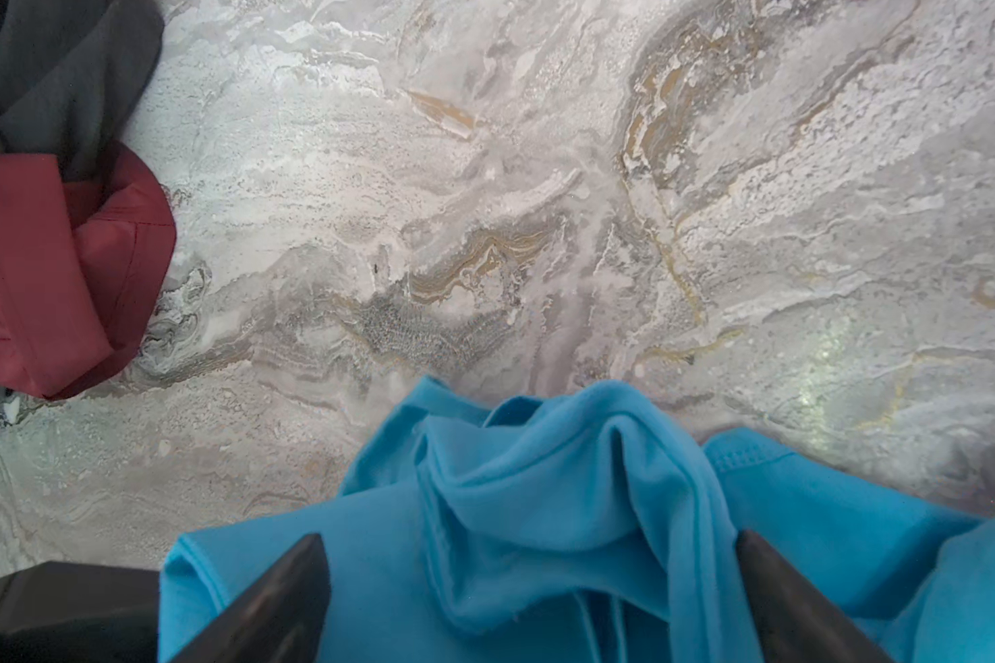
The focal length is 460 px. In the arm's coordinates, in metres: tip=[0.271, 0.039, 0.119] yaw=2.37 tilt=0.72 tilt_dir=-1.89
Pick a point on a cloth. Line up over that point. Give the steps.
Cloth: at (23, 71)
Spot straight below the gripper: (607, 465)
Gap right in the image ≈ -0.353 m
Gap up in the image ≈ 0.216 m
Image right, in the arm's axes = (cos(yaw), sin(yaw)) = (cos(2.37), sin(2.37)) = (-0.717, 0.697)
Image up, in the arm's axes = (-sin(yaw), cos(yaw)) = (-0.697, -0.717)
Move = gap right × image right + gap up × image up = -0.353 × (-0.717, 0.697) + 0.216 × (-0.697, -0.717) = (0.103, -0.401) m
Target = tip + move = (0.271, 0.039) + (0.103, -0.401) = (0.374, -0.362) m
Length of the move = √(0.103² + (-0.401)²) = 0.414 m
Already lined up (within 0.02 m)? 0.414 ≥ 0.02, so no
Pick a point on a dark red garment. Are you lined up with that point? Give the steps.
Dark red garment: at (19, 265)
Spot straight below the gripper: (607, 465)
Gap right in the image ≈ -0.309 m
Gap up in the image ≈ 0.093 m
Image right, in the arm's axes = (cos(yaw), sin(yaw)) = (cos(2.37), sin(2.37)) = (-0.717, 0.697)
Image up, in the arm's axes = (-sin(yaw), cos(yaw)) = (-0.697, -0.717)
Move = gap right × image right + gap up × image up = -0.309 × (-0.717, 0.697) + 0.093 × (-0.697, -0.717) = (0.157, -0.282) m
Target = tip + move = (0.271, 0.039) + (0.157, -0.282) = (0.428, -0.243) m
Length of the move = √(0.157² + (-0.282)²) = 0.323 m
Lined up (within 0.02 m)? 0.323 ≥ 0.02, so no
